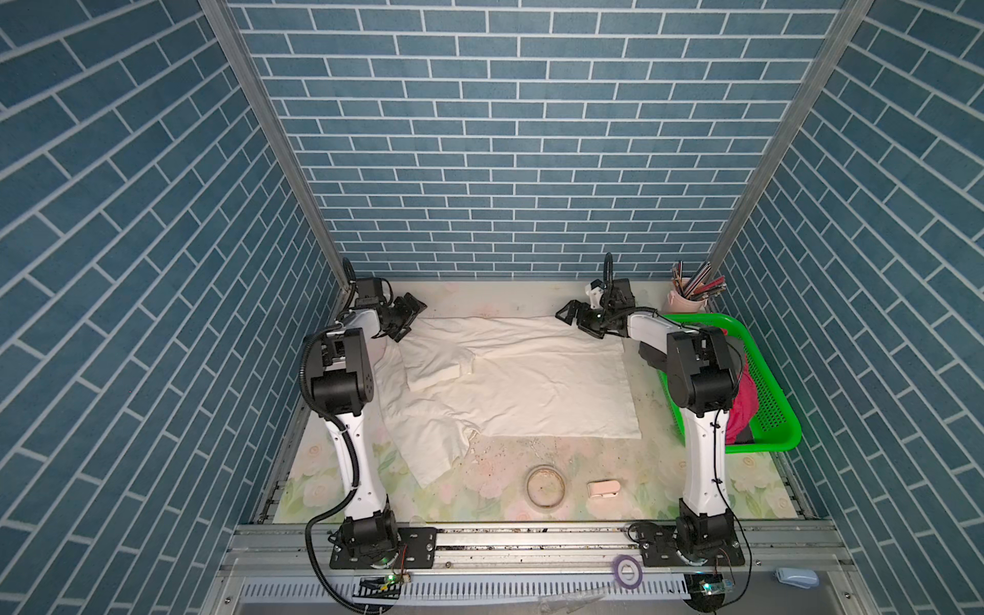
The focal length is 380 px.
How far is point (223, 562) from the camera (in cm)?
74.0
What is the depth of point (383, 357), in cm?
103.3
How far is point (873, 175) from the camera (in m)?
0.687
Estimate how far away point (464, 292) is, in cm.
121.8
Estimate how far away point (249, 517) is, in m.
0.821
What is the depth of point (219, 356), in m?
0.730
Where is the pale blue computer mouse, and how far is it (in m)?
(801, 577), 0.706 m
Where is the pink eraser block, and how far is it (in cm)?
(596, 488), 80.8 cm
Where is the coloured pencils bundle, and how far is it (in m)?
(698, 284), 1.071 m
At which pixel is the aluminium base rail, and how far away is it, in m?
(594, 548), 0.767 m
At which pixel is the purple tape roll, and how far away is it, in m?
(620, 561), 0.730 m
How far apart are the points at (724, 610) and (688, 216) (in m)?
0.924
